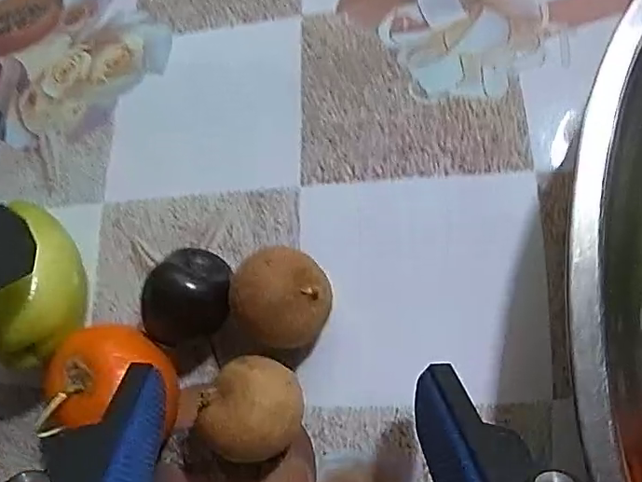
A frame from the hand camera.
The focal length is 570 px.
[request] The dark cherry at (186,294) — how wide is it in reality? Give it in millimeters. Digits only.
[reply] 23
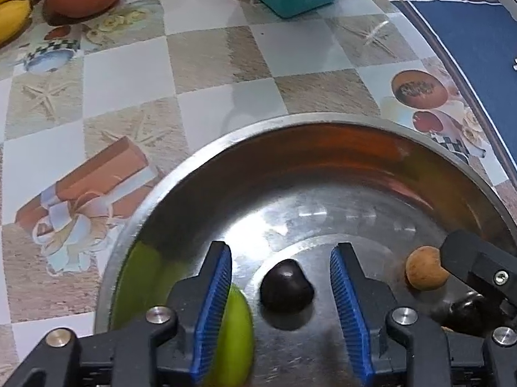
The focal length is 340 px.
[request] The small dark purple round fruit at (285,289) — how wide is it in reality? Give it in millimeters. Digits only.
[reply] 25
